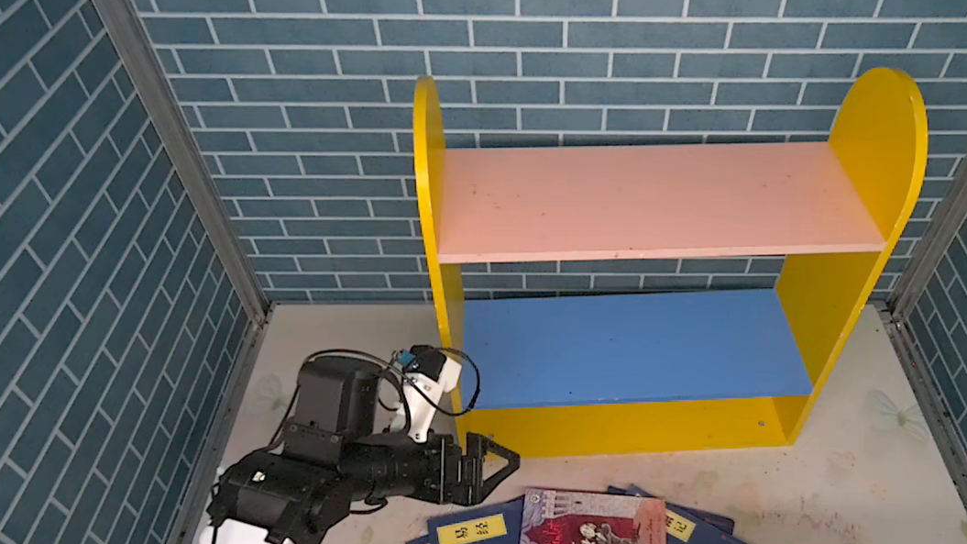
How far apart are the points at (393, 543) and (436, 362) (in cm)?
39.6
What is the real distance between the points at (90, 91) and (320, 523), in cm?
69.5
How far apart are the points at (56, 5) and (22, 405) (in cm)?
46.7
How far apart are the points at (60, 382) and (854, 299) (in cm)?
93.5
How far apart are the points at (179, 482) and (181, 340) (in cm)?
21.9
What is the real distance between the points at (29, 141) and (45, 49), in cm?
11.6
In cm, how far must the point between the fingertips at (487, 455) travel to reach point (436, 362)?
12.4
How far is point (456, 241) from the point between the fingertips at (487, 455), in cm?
23.4
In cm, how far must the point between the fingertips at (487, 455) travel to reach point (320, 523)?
24.1
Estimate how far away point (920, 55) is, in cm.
92.8
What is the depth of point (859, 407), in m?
1.105
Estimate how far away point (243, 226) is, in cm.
114.6
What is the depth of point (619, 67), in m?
0.942
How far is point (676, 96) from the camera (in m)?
0.977
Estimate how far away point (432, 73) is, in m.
0.950
